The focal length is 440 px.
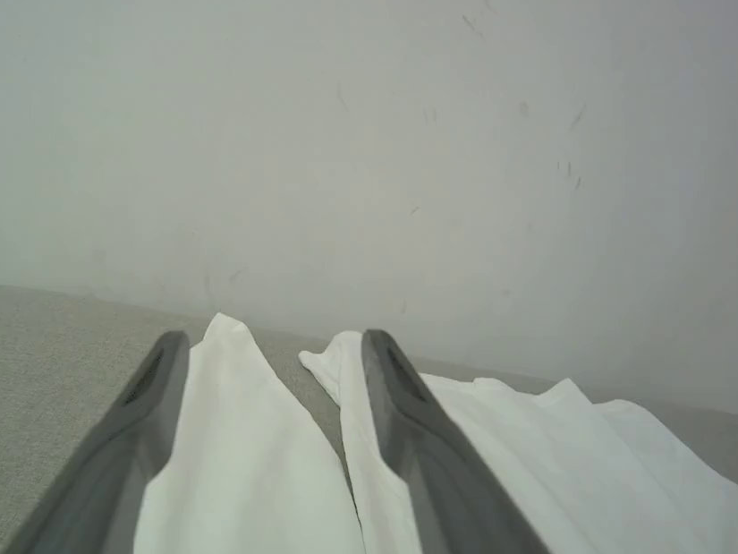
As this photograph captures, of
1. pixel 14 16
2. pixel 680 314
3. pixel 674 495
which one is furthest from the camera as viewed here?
pixel 680 314

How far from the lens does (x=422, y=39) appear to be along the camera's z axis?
0.510 meters

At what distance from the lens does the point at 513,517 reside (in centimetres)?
6.3

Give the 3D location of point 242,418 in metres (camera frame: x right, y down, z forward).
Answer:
(-0.088, 0.100, 0.293)

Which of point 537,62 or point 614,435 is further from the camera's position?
point 537,62

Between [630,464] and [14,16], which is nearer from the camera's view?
[630,464]

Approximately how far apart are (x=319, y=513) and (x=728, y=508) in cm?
29.7

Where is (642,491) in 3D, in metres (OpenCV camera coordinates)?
(0.200, 0.158, 0.341)

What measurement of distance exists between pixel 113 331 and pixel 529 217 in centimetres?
50.9

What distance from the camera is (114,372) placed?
30.5 centimetres

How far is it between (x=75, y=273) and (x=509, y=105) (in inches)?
23.44

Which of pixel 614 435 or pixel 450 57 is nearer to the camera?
pixel 614 435

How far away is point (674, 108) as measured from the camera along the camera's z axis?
57.5cm

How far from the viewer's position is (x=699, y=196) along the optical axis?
2.037 feet

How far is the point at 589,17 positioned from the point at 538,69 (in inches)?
2.72

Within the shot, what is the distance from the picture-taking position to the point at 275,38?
487 millimetres

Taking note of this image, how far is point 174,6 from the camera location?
0.460 m

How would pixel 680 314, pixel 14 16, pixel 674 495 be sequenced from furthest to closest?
pixel 680 314 > pixel 14 16 > pixel 674 495

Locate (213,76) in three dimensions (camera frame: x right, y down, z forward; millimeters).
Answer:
(-177, -229, 491)

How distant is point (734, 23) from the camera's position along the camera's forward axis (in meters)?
0.547

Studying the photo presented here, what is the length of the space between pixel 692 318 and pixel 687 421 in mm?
247

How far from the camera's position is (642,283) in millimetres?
661

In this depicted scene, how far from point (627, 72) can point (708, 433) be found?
0.397 metres
